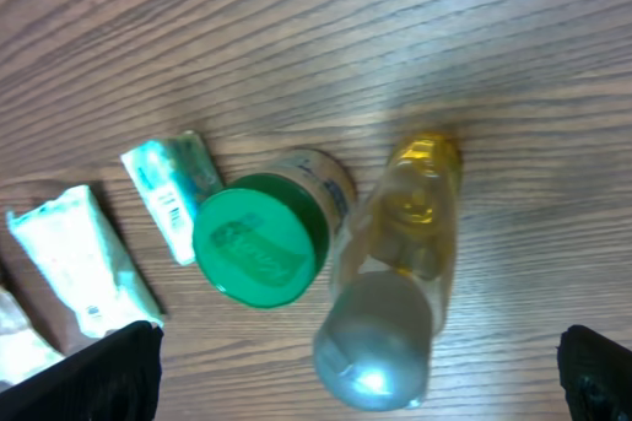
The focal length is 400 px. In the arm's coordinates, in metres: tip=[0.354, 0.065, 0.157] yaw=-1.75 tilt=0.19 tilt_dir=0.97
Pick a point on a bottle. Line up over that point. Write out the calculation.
Bottle: pixel (390, 284)
Going straight down, the gripper lands at: (371, 334)
Gap right in the picture ≈ 0.002 m
Gap up in the picture ≈ 0.004 m
Picture right, in the arm's axes = (cos(yaw), sin(yaw)) = (cos(-1.75), sin(-1.75)) = (-0.178, -0.984)
Picture up, in the arm's axes = (-sin(yaw), cos(yaw)) = (0.984, -0.178)
Move = gap right × picture right + gap up × picture up = 0.002 × (-0.178, -0.984) + 0.004 × (0.984, -0.178) = (0.004, -0.003) m
New position = tip + move = (0.354, 0.065) + (0.004, -0.003) = (0.358, 0.062) m
Length of the move = √(0.004² + (-0.003)²) = 0.005 m
Lined up to begin with (within 0.02 m)? 0.005 < 0.02, so yes
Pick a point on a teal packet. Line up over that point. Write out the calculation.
Teal packet: pixel (169, 167)
Going straight down, the gripper lands at: (371, 334)
Gap right in the picture ≈ -0.141 m
Gap up in the picture ≈ 0.003 m
Picture right, in the arm's axes = (cos(yaw), sin(yaw)) = (cos(-1.75), sin(-1.75)) = (-0.178, -0.984)
Picture up, in the arm's axes = (-sin(yaw), cos(yaw)) = (0.984, -0.178)
Move = gap right × picture right + gap up × picture up = -0.141 × (-0.178, -0.984) + 0.003 × (0.984, -0.178) = (0.028, 0.138) m
New position = tip + move = (0.354, 0.065) + (0.028, 0.138) = (0.382, 0.203) m
Length of the move = √(0.028² + 0.138²) = 0.141 m
Lined up to begin with (within 0.02 m)? 0.141 ≥ 0.02, so no
